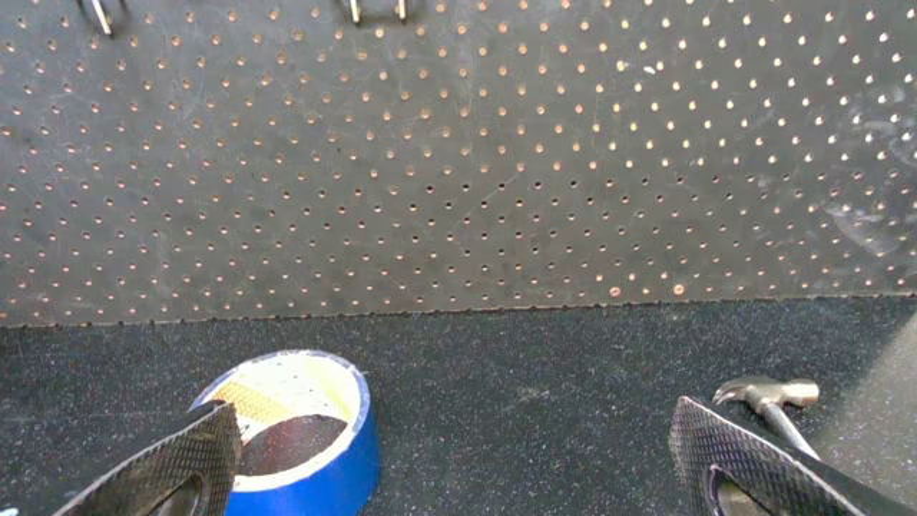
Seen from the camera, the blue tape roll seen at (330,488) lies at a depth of 211 mm.
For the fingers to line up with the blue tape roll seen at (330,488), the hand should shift 58 mm left.
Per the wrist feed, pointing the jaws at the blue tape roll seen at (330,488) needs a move down.
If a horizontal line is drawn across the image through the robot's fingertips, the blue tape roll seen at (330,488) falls below it.
